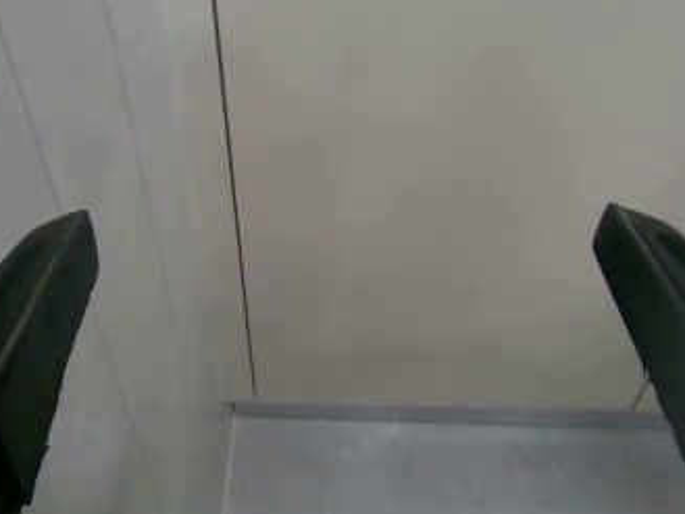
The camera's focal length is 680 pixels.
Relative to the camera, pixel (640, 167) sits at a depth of 56 centimeters.
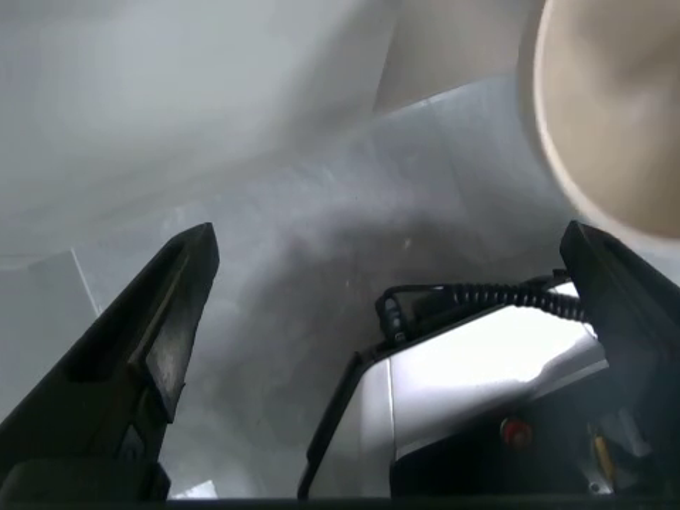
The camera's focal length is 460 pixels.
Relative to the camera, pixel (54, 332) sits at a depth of 56 centimeters.
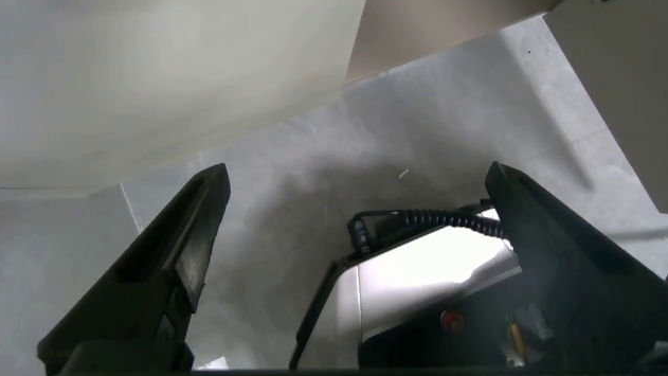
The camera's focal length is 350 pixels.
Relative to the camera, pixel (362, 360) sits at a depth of 44 centimeters.
